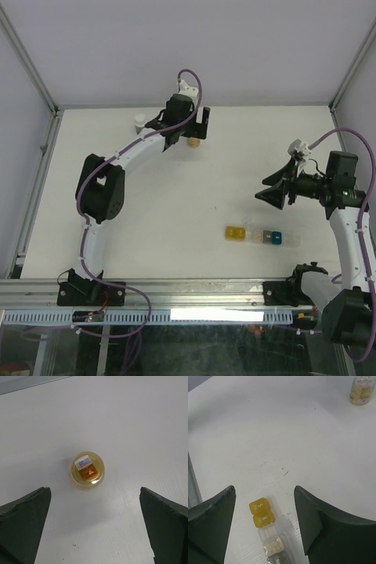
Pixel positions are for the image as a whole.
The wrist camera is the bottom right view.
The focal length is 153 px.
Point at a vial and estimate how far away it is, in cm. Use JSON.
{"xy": [363, 389], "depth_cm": 36.5}
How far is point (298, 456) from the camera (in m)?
0.392
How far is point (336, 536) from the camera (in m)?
0.062
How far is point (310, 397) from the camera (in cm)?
46.5
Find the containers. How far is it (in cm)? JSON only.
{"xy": [265, 515], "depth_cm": 32.7}
